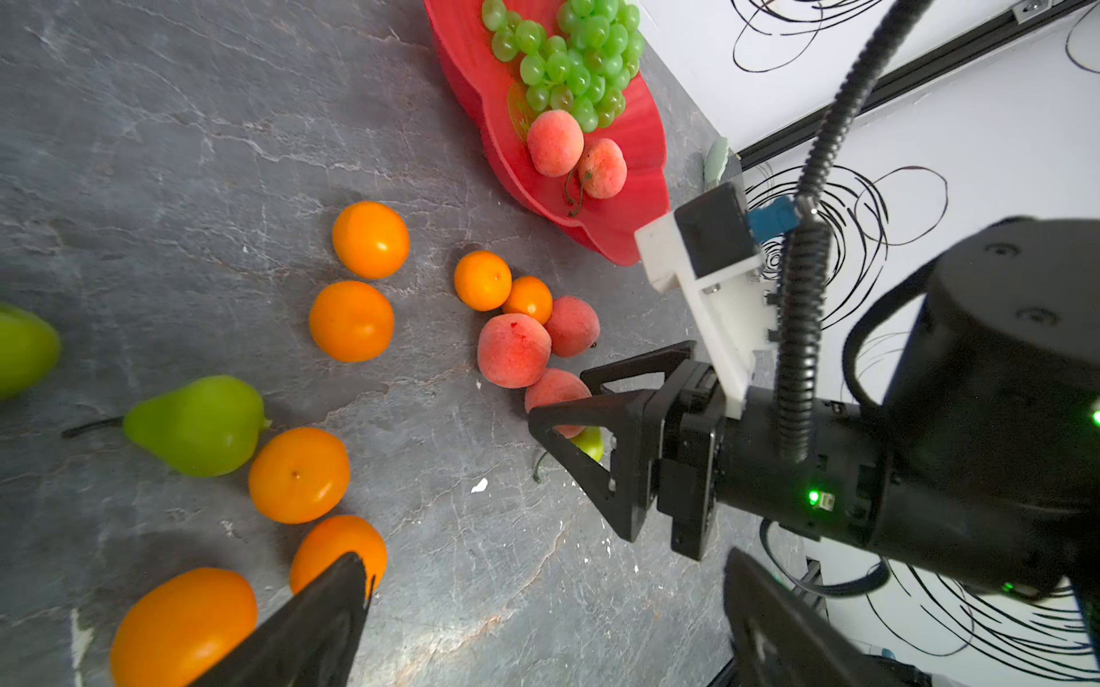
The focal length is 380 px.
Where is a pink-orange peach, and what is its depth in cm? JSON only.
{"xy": [574, 323], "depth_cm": 25.2}
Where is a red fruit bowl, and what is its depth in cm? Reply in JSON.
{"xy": [456, 22], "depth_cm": 24.8}
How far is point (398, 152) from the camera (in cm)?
21.8
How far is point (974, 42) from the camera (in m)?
0.57
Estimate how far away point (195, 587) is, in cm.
11.6
